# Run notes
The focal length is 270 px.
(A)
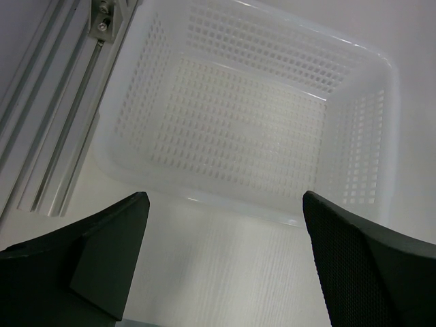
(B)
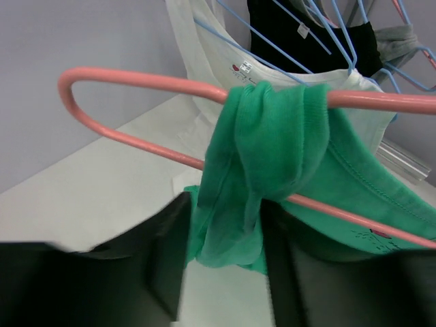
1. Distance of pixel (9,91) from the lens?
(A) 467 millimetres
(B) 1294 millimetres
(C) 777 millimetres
(A)
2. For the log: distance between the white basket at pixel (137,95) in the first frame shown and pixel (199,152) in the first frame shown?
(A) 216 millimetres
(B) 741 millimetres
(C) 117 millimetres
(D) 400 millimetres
(C)
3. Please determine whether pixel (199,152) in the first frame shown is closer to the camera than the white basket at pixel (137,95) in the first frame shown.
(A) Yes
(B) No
(B)
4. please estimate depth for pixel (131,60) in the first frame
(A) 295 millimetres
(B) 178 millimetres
(A)
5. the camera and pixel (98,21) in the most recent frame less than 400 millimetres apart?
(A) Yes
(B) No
(B)
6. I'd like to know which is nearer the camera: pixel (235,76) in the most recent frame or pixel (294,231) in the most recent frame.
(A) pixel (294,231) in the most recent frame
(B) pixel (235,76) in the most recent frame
(A)
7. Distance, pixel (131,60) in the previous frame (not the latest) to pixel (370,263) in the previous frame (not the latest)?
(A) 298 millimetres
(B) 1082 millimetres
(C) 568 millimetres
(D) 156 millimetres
(A)
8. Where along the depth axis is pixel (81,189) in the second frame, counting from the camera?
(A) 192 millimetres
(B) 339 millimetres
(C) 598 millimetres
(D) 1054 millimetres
(C)
